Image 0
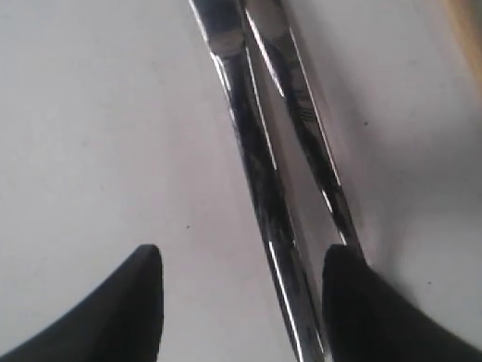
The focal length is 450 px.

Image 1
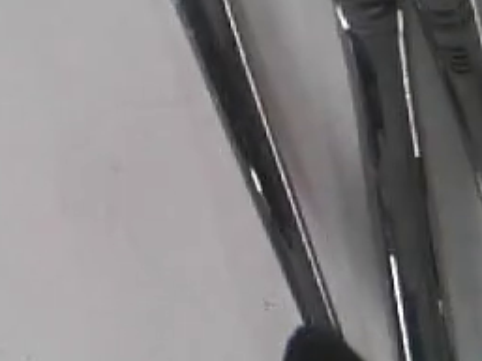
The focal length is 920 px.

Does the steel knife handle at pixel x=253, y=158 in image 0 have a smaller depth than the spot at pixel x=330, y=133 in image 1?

yes

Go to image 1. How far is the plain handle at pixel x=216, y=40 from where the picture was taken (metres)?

about 0.160 m

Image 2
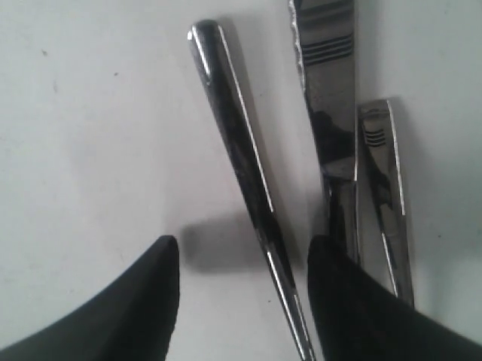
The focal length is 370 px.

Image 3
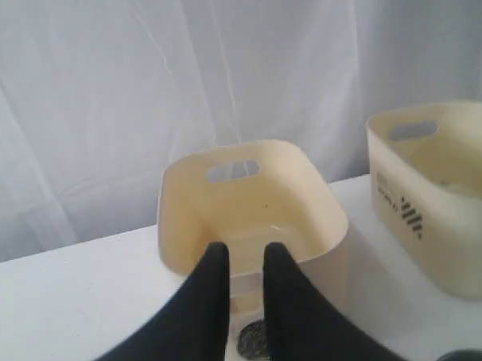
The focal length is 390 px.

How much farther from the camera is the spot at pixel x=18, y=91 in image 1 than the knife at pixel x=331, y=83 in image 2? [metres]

0.051 m

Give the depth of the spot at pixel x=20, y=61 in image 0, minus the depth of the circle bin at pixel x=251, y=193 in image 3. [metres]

-0.447 m

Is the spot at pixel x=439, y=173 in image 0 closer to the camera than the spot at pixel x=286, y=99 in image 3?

yes

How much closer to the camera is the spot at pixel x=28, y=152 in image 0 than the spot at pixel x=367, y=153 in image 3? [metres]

0.583 m

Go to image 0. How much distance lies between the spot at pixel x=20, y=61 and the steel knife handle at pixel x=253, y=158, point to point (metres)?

about 0.071 m

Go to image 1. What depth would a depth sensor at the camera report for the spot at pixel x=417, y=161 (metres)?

about 0.175 m

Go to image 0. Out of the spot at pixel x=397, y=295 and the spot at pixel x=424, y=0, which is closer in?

the spot at pixel x=397, y=295

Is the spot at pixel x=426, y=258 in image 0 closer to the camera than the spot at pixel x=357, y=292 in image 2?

no

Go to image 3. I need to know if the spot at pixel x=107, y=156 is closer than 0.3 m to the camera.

no

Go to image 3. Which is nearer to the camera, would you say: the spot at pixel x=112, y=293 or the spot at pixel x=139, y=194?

the spot at pixel x=112, y=293

